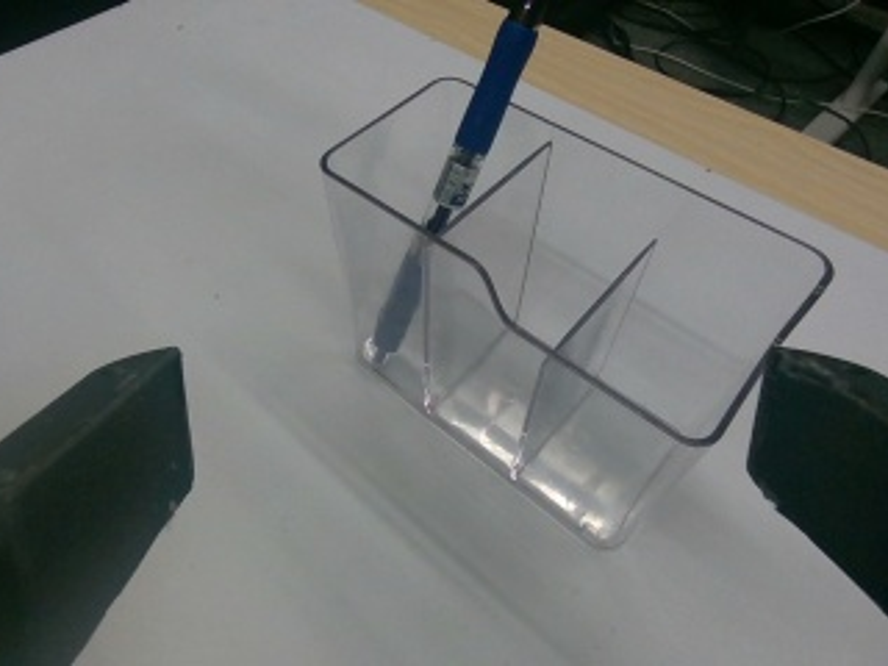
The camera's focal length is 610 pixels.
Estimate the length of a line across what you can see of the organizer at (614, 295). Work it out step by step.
True size ≈ 11.3 cm
Edges: (435, 420), (619, 157)
Size in the image = √((619 − 435)² + (420 − 157)²) = 321 px
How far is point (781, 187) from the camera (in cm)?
34.5
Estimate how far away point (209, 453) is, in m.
0.232
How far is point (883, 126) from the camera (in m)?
1.402
